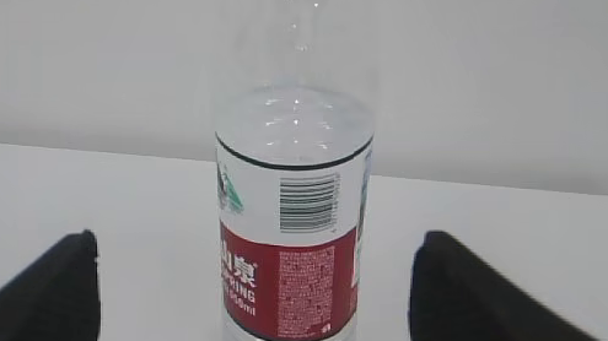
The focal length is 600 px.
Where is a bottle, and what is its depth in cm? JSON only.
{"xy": [296, 68], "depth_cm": 20.7}
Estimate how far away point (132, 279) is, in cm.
34.4
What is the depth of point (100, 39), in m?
0.441
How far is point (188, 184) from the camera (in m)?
0.426
